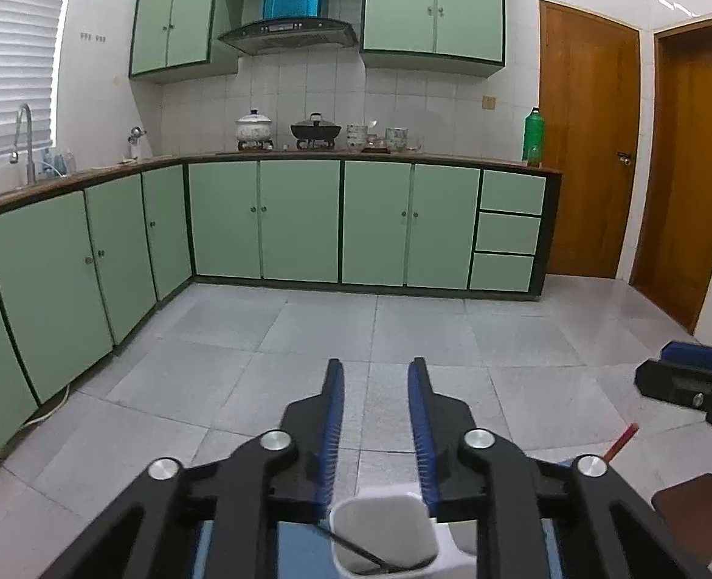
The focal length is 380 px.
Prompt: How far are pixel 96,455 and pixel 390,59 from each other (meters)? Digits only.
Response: 2.33

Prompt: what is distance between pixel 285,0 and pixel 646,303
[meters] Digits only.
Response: 3.11

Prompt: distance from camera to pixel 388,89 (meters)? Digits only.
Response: 2.17

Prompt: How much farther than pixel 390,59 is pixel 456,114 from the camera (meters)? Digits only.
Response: 0.34

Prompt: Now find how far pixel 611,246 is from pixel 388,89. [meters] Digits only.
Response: 2.06

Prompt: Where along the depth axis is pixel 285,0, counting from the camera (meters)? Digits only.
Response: 1.72

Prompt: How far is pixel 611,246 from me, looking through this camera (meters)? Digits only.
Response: 2.41

